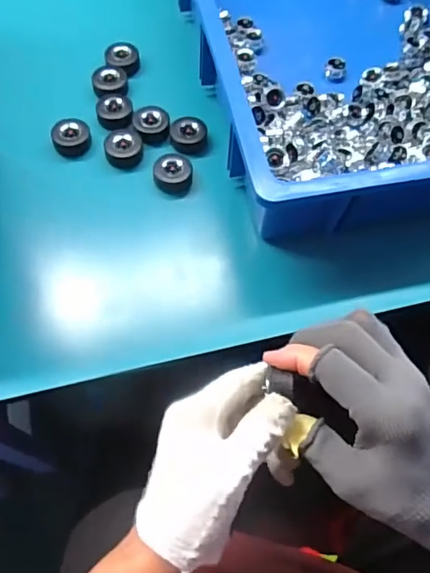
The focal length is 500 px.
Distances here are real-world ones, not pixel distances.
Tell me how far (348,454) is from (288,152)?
255mm

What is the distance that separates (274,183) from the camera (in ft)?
1.27

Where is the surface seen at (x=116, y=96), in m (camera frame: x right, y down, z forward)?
(-0.101, -0.194, 0.515)

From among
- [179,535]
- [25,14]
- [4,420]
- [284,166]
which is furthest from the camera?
[4,420]

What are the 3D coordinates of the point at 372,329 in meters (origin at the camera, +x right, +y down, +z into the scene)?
(0.100, 0.027, 0.322)

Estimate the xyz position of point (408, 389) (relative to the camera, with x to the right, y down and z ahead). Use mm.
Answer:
(111, 60, 293)

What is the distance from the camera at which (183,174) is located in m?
0.49

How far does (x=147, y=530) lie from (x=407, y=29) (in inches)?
23.07

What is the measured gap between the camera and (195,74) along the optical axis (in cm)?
55.0

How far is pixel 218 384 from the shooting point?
338 mm

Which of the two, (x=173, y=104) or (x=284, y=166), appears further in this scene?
(x=173, y=104)

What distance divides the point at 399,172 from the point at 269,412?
22.0 cm

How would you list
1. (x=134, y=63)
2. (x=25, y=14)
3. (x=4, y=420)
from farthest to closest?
(x=4, y=420) → (x=25, y=14) → (x=134, y=63)

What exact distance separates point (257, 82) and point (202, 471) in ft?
1.30

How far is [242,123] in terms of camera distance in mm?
409

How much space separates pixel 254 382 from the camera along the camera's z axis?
34.0 cm

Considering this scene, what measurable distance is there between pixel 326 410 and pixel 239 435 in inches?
2.35

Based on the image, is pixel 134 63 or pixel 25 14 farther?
pixel 25 14

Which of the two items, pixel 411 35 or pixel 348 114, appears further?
pixel 411 35

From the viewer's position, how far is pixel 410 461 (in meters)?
0.28

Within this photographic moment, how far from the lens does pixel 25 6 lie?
2.129 ft

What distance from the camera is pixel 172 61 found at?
0.57 meters

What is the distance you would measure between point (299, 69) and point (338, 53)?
0.06 metres
